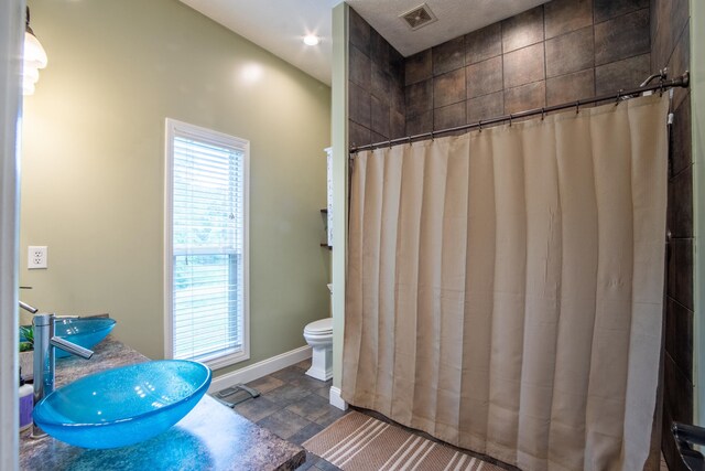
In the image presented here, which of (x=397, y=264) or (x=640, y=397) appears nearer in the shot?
(x=640, y=397)

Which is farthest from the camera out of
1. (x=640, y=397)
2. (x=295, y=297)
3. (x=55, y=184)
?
(x=295, y=297)

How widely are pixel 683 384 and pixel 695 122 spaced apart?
40.3 inches

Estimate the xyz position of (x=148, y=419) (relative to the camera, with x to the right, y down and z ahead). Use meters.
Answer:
(-0.46, 0.42, 0.74)

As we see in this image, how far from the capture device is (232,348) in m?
2.61

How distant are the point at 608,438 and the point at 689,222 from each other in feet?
3.17

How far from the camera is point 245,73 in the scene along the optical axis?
268 centimetres

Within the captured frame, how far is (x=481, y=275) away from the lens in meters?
1.78

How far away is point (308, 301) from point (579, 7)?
3.09 m

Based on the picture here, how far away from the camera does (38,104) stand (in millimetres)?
1716

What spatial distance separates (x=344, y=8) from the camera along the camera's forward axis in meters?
2.29

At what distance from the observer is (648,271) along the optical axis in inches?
53.2

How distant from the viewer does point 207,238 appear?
8.05ft

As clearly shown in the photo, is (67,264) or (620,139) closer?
(620,139)

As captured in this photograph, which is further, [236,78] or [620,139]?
[236,78]

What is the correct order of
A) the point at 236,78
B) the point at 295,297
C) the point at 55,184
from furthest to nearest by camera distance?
the point at 295,297
the point at 236,78
the point at 55,184

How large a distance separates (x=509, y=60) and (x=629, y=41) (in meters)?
0.69

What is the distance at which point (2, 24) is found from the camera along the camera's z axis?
0.28 metres

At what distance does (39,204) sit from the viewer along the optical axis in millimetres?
1717

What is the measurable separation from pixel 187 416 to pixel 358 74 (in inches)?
89.7

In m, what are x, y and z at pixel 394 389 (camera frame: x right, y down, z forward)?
(0.27, 0.97, 2.07)

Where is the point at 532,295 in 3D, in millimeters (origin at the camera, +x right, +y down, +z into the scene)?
(885, 292, 1609)

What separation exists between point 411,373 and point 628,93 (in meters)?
1.77
